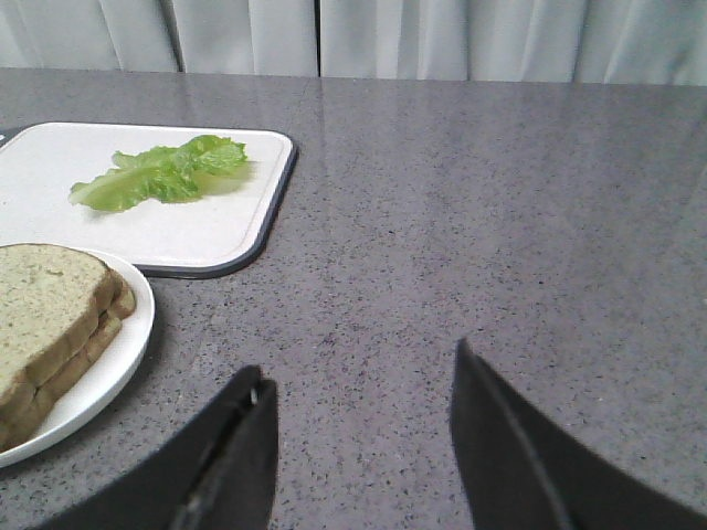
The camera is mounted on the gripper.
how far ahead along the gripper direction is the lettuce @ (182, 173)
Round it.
38 cm
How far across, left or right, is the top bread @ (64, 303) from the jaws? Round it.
18 cm to the left
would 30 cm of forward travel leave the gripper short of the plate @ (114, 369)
no
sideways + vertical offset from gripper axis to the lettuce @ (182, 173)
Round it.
15 cm to the left, then 3 cm down
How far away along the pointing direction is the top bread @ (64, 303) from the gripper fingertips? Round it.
21 cm
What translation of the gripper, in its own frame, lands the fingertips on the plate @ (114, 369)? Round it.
15 cm to the left, then 11 cm down, then 19 cm forward
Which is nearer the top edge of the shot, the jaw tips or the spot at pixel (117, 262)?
the spot at pixel (117, 262)
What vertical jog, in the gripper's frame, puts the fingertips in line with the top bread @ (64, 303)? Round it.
8 cm down
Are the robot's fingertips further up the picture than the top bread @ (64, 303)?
no
